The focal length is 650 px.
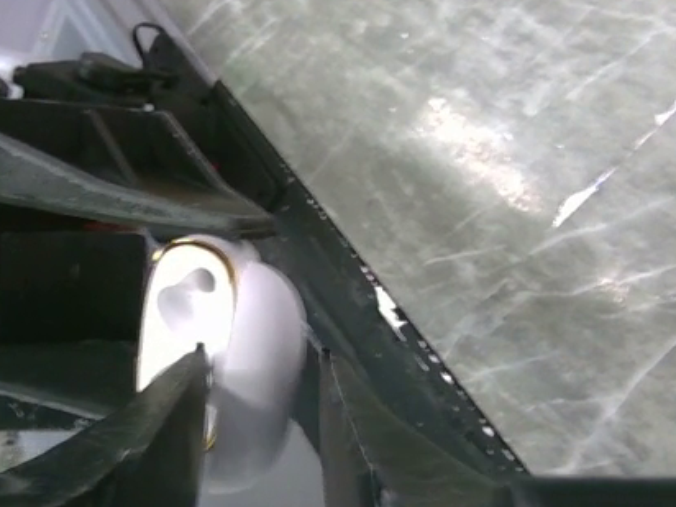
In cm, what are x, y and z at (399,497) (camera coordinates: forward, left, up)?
(6.8, -0.6, -2.6)

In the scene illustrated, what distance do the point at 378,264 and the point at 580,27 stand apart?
172 millimetres

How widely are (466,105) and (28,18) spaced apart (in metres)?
0.52

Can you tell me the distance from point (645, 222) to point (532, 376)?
9.7 centimetres

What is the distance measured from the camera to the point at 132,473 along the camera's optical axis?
81 mm

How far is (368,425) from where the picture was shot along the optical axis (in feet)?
0.32

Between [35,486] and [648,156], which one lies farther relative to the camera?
[648,156]

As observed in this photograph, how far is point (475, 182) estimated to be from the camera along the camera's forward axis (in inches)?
14.77

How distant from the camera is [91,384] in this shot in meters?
0.18

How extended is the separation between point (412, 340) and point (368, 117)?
0.14 metres

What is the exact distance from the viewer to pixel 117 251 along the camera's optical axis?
216 mm

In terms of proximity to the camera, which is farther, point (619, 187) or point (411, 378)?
point (411, 378)

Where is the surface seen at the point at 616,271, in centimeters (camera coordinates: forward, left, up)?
(32.9, -13.6, -0.9)

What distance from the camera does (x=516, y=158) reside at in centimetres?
36.1

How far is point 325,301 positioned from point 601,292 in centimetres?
17.6

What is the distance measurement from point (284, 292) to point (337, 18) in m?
0.33

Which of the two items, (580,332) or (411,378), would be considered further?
(411,378)

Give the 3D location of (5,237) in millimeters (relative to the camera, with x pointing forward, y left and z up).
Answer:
(193, 103, 5)

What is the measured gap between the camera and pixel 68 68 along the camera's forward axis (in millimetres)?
410

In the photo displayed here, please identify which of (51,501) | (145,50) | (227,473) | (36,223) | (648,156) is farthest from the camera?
(145,50)

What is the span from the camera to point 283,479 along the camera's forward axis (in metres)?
0.46

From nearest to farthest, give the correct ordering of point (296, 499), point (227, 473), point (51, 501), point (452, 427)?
point (51, 501)
point (227, 473)
point (452, 427)
point (296, 499)

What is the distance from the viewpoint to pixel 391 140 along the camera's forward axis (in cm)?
41.0
